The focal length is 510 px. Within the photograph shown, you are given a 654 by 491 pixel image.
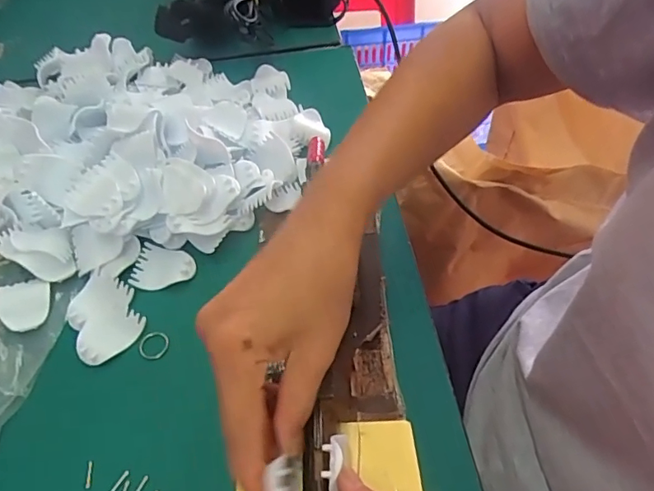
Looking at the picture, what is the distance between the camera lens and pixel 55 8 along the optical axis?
2.302ft

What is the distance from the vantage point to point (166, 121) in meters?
0.44

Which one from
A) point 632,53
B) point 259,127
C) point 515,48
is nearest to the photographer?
point 632,53

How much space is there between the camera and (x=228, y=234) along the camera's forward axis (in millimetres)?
412

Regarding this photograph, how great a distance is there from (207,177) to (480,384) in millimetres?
307

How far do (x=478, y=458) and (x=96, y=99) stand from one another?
0.47 m

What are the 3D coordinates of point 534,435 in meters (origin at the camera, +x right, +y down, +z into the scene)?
(0.153, 0.141, 0.377)

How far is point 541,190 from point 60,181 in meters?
0.53

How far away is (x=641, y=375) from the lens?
9.10 inches

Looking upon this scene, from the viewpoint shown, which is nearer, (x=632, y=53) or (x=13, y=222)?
(x=632, y=53)

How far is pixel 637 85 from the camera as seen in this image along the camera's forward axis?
28.8 cm

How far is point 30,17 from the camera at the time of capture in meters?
0.70

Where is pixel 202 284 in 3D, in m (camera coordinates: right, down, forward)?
(-0.097, 0.031, 0.398)

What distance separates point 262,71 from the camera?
541 mm

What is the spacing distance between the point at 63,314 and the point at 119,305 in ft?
0.15

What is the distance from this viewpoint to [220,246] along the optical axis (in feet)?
1.34

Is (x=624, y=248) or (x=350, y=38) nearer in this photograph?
(x=624, y=248)

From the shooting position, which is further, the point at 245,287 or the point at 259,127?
the point at 259,127

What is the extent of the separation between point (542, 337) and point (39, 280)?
0.39 meters

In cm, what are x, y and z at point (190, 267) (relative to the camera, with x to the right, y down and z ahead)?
(-10.7, 1.7, 40.0)

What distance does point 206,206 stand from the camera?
0.40 metres

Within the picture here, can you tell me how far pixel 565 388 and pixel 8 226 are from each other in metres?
0.43

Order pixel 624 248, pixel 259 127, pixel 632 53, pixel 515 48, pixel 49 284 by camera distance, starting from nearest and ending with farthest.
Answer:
1. pixel 624 248
2. pixel 632 53
3. pixel 515 48
4. pixel 49 284
5. pixel 259 127
